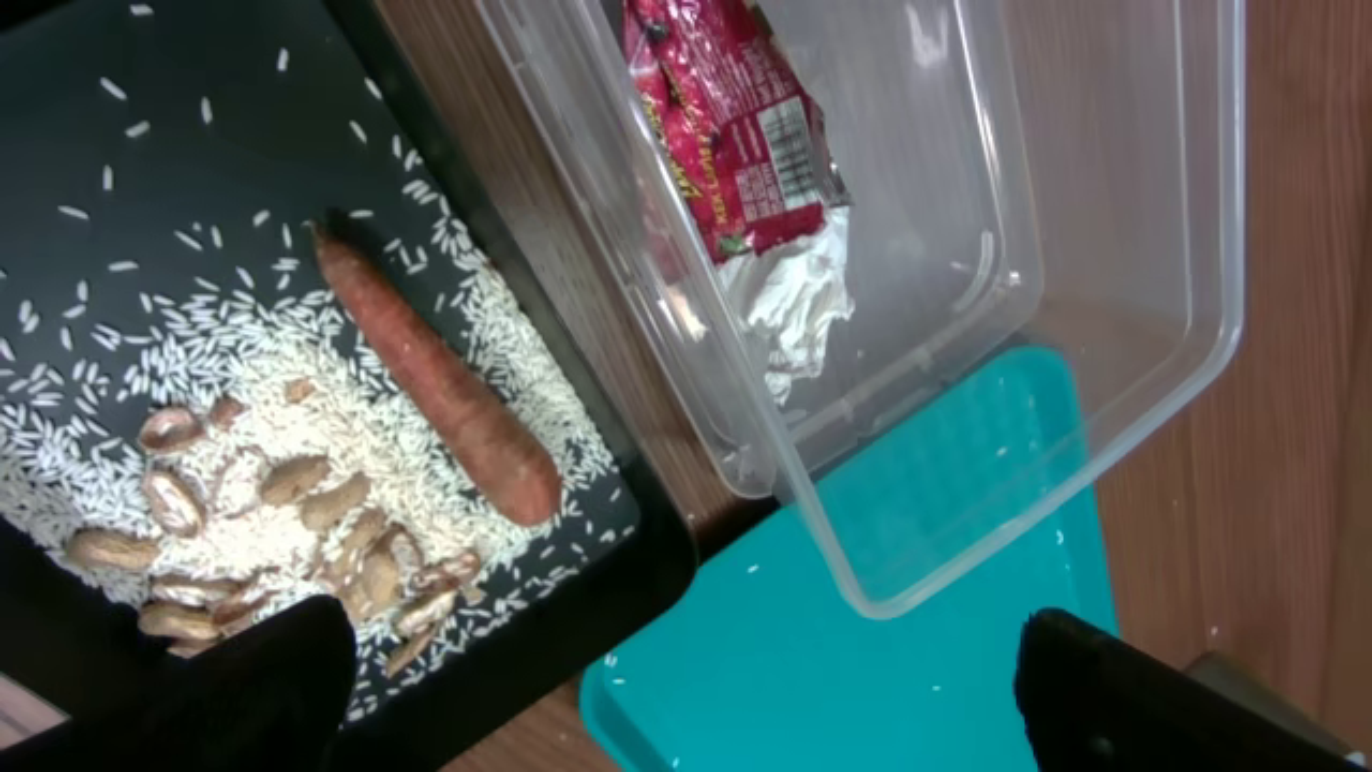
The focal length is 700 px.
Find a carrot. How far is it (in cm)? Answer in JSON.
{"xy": [502, 457], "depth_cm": 24.6}
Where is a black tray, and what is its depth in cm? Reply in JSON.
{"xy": [78, 655], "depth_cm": 22.7}
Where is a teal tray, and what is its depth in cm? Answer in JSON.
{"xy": [764, 683], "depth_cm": 37.6}
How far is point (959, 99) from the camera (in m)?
0.301
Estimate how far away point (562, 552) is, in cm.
29.9
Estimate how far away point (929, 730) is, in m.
0.456
